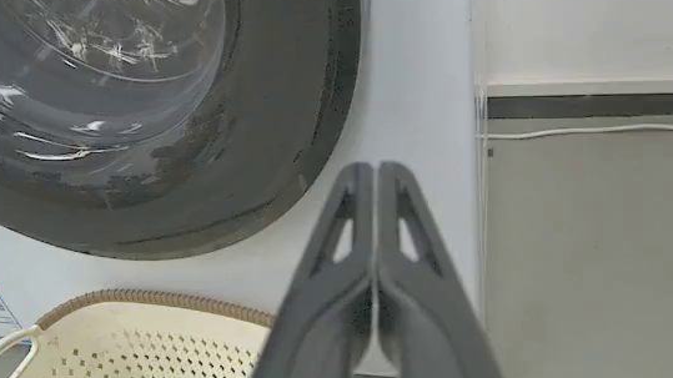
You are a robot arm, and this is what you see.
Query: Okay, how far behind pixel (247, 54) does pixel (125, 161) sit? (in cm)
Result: 10.1 centimeters
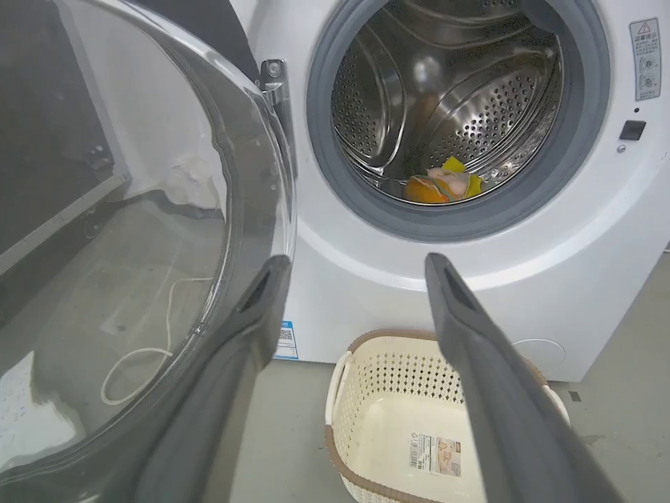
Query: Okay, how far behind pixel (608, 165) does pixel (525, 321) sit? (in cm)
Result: 14.2 centimeters
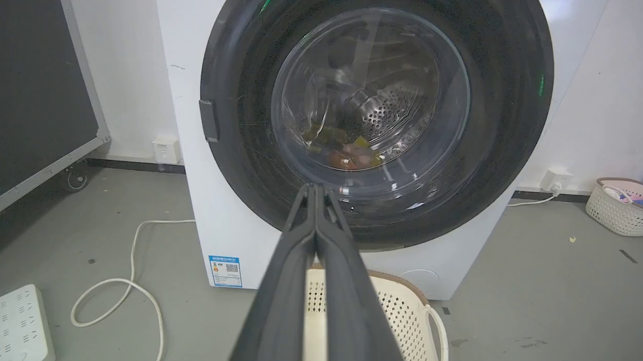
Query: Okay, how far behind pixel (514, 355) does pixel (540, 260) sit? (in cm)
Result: 25.9 centimeters
